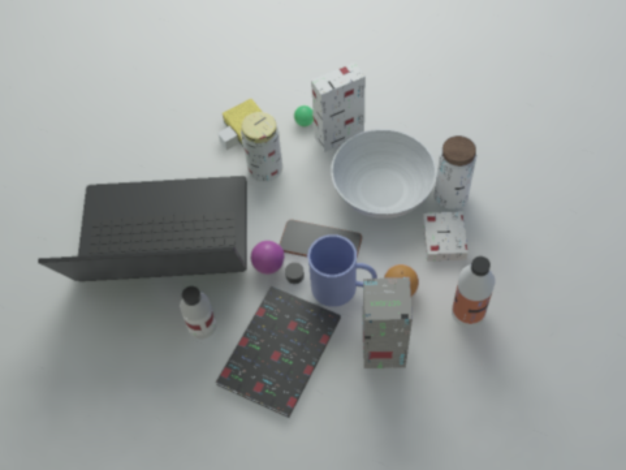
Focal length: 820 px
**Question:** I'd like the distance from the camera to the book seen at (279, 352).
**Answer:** about 1.38 meters

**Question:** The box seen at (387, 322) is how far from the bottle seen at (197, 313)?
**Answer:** about 0.32 meters

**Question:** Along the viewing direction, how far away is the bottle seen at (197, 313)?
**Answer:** about 1.34 meters

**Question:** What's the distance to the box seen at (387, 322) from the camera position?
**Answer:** about 1.22 meters

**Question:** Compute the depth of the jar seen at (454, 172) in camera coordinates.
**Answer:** about 1.43 meters

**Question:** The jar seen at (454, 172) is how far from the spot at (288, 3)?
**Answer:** about 0.65 meters

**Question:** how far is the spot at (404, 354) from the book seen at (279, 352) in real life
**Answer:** about 0.21 meters

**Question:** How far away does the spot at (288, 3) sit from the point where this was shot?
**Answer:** about 1.84 meters

